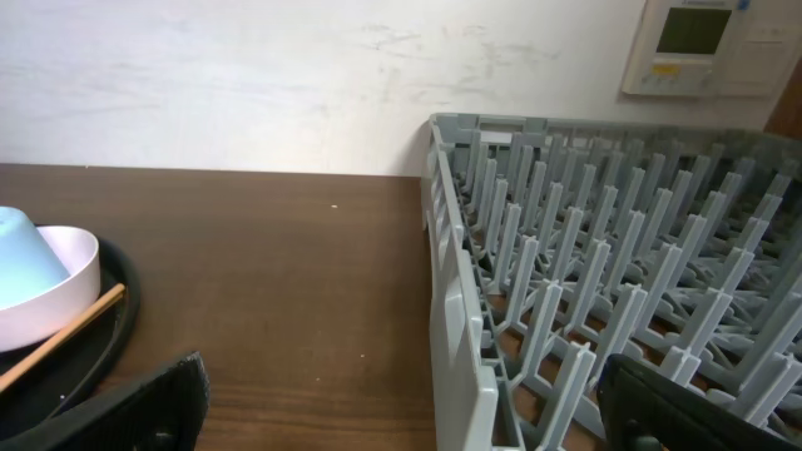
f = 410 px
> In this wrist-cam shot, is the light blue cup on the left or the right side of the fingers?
left
